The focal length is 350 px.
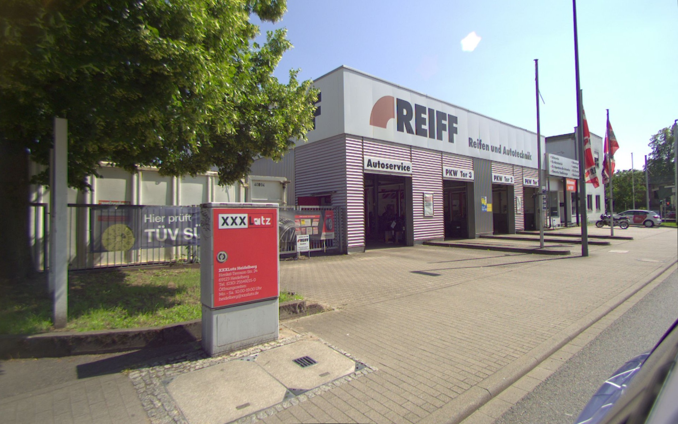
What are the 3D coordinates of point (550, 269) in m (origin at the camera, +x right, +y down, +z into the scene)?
(5.34, 1.46, 8.67)

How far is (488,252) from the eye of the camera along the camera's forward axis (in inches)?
489

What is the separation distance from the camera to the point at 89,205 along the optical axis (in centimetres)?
791

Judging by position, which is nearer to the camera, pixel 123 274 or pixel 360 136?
pixel 123 274

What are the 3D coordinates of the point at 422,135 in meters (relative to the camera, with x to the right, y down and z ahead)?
(3.96, -3.14, 15.83)

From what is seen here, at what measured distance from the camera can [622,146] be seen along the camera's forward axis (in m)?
18.8

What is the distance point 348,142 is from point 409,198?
4217mm

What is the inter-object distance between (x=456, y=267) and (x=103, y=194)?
8.95 m

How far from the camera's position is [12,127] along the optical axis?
5041 millimetres

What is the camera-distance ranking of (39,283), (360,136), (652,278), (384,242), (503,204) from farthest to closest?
(503,204) → (384,242) → (360,136) → (652,278) → (39,283)

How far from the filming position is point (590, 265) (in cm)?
938

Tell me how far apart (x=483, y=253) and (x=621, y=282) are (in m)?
4.96

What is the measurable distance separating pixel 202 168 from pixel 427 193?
10731mm

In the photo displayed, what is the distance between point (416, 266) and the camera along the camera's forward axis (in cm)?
916

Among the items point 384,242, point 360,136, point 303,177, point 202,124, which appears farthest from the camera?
point 384,242

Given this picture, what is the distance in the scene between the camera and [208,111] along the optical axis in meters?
4.17

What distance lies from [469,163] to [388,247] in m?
7.29

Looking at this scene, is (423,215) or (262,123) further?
(423,215)

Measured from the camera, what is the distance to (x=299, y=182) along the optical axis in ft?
49.6

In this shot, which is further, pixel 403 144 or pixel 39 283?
pixel 403 144

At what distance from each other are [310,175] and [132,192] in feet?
23.3

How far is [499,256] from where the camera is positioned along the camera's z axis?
441 inches

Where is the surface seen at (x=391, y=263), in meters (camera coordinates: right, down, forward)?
(1.60, 1.51, 9.82)
